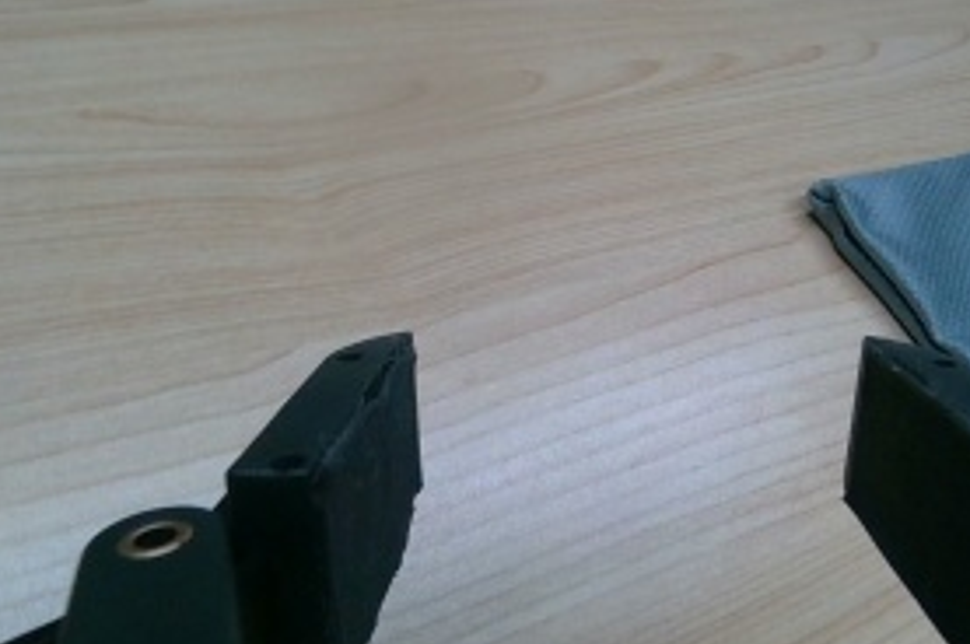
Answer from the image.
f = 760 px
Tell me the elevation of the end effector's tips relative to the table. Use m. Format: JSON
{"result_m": 0.059}
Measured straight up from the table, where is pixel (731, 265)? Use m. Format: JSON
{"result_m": 0.000}
